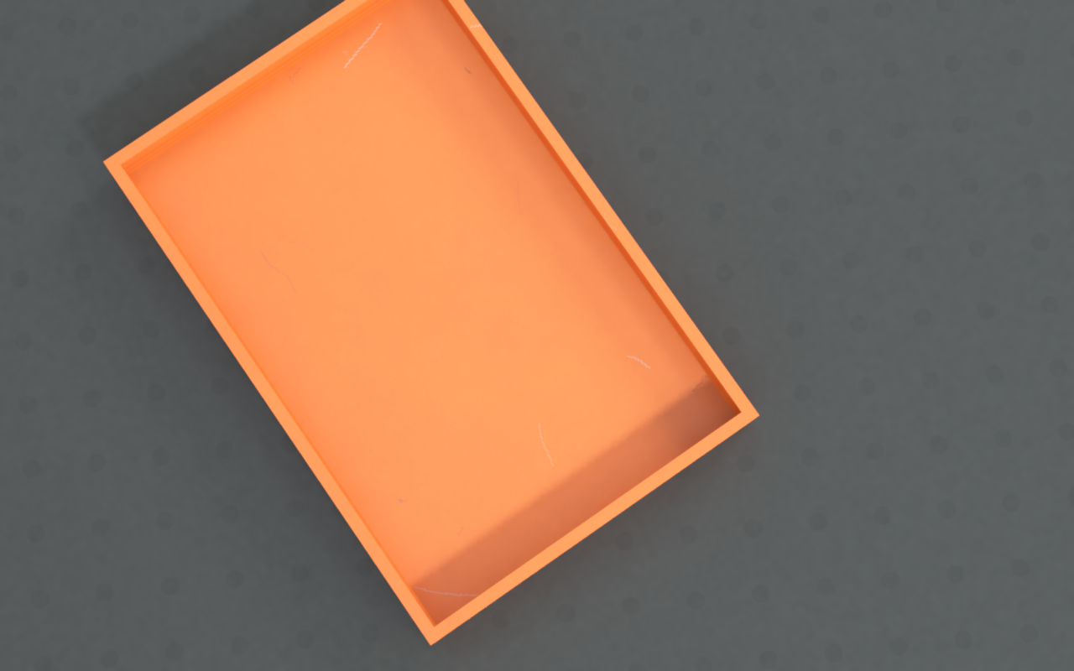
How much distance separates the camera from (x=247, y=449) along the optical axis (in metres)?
0.327

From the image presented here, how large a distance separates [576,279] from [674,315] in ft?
0.066

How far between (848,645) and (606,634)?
43mm

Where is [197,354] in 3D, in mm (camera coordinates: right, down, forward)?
(-62, 3, 329)

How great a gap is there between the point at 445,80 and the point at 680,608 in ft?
0.344

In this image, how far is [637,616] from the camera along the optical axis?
0.323 m

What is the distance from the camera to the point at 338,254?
32.8cm

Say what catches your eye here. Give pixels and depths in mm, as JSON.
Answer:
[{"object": "tray", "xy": [430, 298], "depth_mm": 327}]

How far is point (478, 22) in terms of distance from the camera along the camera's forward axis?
326 millimetres

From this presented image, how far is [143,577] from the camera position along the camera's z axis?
1.063 feet

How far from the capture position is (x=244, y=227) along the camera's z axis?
32.9cm

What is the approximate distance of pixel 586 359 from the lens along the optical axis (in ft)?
1.069

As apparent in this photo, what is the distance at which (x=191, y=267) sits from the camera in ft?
1.061

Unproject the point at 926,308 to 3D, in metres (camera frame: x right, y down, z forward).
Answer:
(0.071, -0.005, 0.330)

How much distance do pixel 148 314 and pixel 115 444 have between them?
2.4 centimetres
